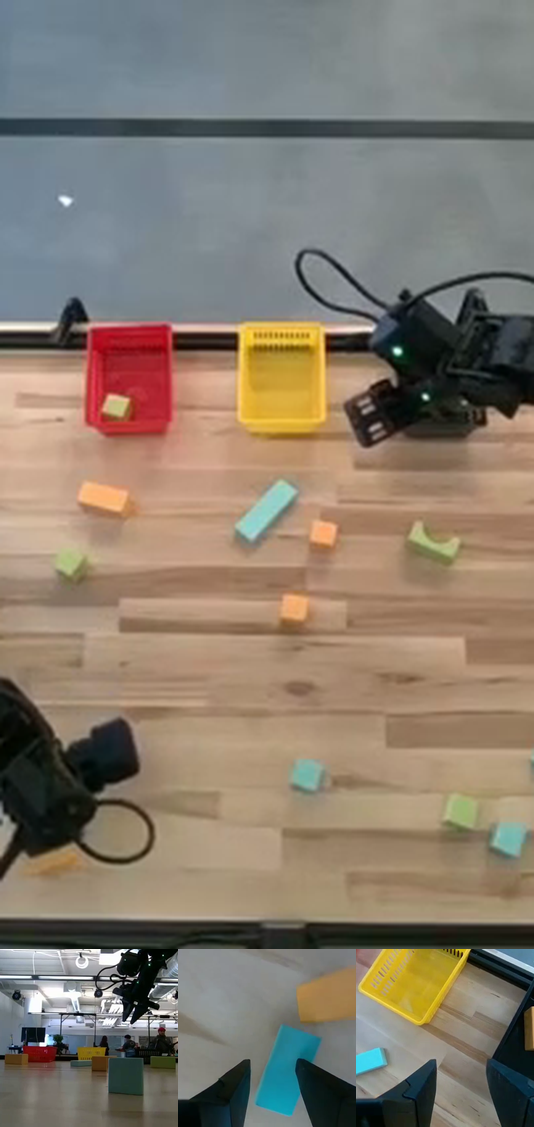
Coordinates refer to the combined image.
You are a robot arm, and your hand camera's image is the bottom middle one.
Please report the left/right offset of the teal bar at (286, 1070) from the gripper. (Unit: cm) Return JSON. Positive means right.
=> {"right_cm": 0.6}
